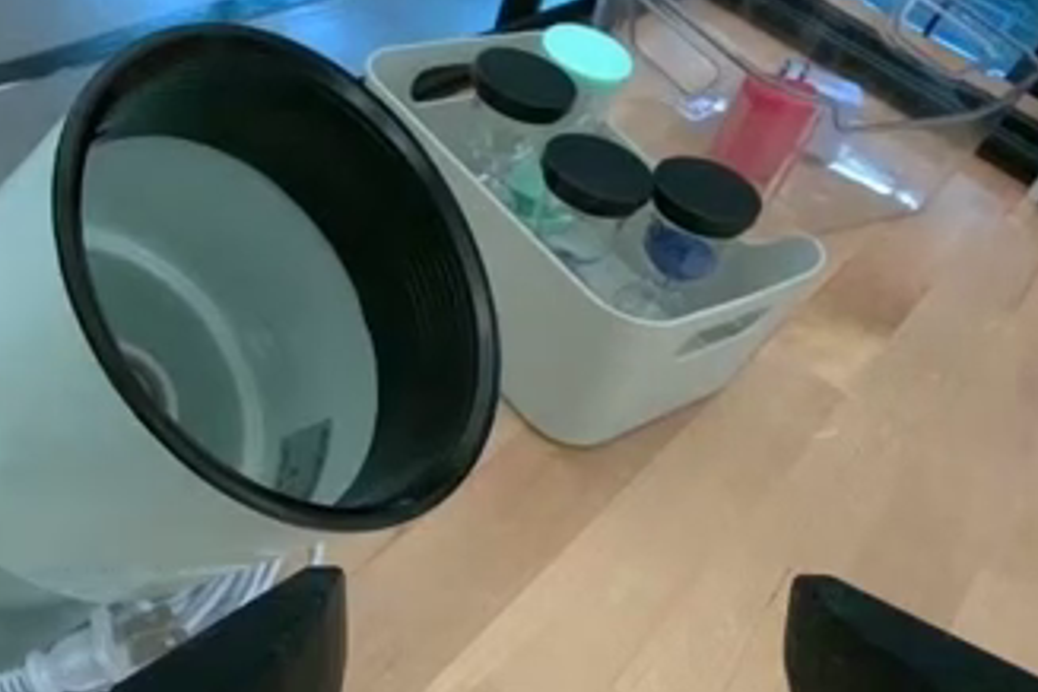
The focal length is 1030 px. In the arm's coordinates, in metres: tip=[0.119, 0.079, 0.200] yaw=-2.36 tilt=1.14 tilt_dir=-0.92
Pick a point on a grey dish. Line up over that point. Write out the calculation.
Grey dish: pixel (188, 360)
Spot straight below the gripper: below the image
Offset right in the image ≈ -0.056 m
Offset up in the image ≈ 0.159 m
Image right, in the arm's axes = (cos(yaw), sin(yaw)) = (cos(-2.36), sin(-2.36)) = (-0.710, -0.704)
Image up, in the arm's axes = (-sin(yaw), cos(yaw)) = (0.704, -0.710)
Move = offset right × image right + offset up × image up = -0.056 × (-0.710, -0.704) + 0.159 × (0.704, -0.710) = (0.152, -0.073) m
Goal = tip + move = (0.119, 0.079) + (0.152, -0.073) = (0.271, 0.006) m
Distance to move = √(0.152² + (-0.073)²) = 0.169 m
Lined up already (within 0.02 m)? 0.169 ≥ 0.02, so no
